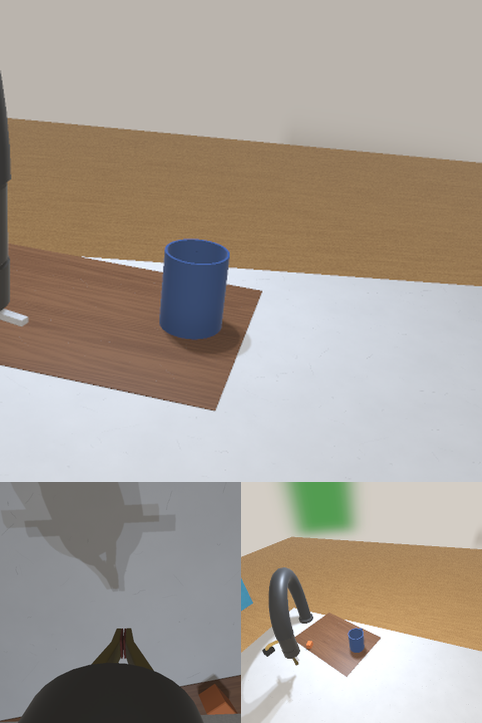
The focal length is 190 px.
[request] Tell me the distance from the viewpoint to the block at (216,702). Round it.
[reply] The depth is 20 centimetres.
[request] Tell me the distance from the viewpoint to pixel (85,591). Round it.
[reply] The depth is 20 centimetres.
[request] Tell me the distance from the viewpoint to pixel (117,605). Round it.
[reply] The depth is 20 centimetres.
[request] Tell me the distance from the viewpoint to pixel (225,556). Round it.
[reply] The depth is 18 centimetres.
